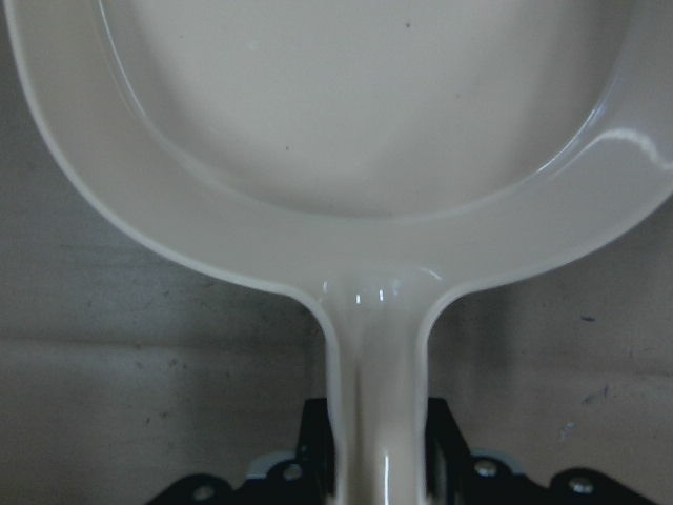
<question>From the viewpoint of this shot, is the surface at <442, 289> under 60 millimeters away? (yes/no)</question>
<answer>no</answer>
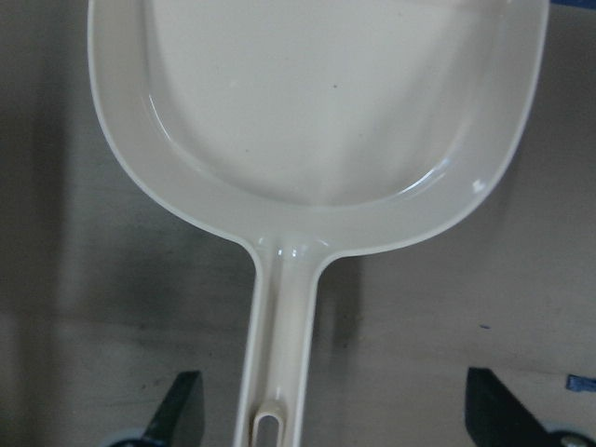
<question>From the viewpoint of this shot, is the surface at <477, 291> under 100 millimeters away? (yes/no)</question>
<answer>no</answer>
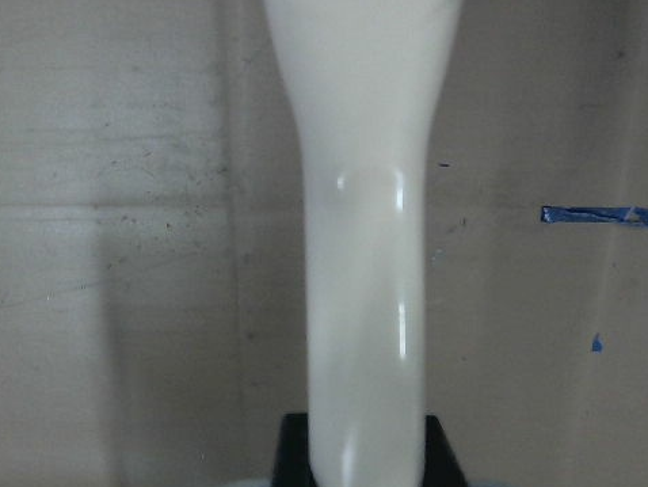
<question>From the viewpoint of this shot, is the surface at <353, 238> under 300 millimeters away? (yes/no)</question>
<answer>yes</answer>
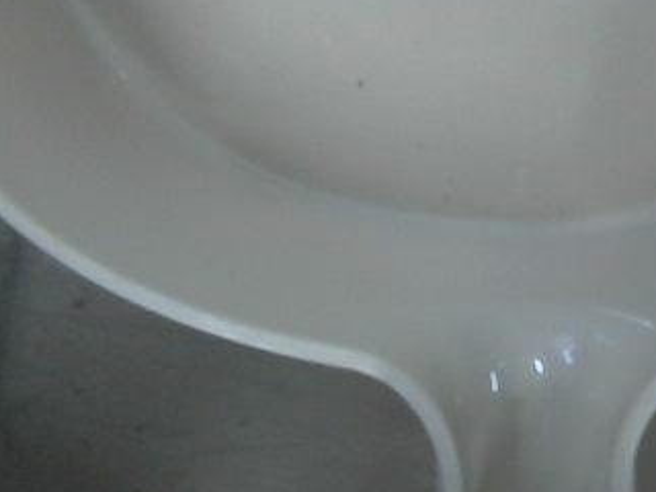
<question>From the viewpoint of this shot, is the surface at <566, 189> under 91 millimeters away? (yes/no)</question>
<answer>no</answer>
